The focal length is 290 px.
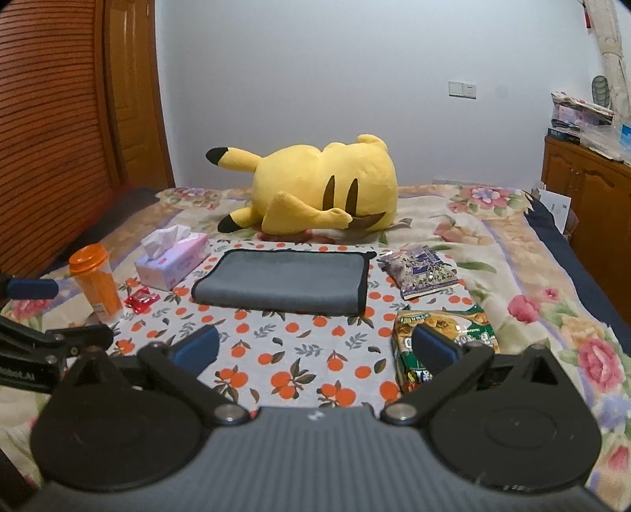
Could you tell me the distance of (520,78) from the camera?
3.873 feet

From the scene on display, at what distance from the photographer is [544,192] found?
4.127 feet

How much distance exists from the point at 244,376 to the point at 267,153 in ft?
5.48

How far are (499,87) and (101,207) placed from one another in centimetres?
208.3

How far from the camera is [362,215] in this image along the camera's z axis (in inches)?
27.29

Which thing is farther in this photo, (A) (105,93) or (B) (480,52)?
(B) (480,52)

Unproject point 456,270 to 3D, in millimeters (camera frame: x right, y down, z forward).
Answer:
(281, 24, 544)

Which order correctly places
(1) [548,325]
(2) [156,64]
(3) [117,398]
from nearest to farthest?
(3) [117,398], (1) [548,325], (2) [156,64]

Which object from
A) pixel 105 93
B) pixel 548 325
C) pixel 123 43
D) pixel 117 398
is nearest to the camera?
pixel 117 398

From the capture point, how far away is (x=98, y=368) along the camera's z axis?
65 mm

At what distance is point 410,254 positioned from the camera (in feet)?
1.76

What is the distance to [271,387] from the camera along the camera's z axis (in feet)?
1.10

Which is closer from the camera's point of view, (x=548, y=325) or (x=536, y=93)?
(x=548, y=325)

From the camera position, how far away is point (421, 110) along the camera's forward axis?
146.3 cm

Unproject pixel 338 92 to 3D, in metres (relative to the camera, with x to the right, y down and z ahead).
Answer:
(0.122, -0.971, 1.513)

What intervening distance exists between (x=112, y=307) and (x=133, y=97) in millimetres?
1717

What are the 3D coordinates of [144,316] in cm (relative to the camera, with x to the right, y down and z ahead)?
(-31.5, 10.6, 45.8)

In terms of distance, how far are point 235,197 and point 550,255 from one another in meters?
1.06

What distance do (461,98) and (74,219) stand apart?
1948mm

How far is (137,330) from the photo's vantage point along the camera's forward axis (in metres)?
0.43

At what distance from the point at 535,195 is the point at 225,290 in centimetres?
168.1

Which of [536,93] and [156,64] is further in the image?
[156,64]

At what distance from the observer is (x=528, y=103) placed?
123.9 centimetres
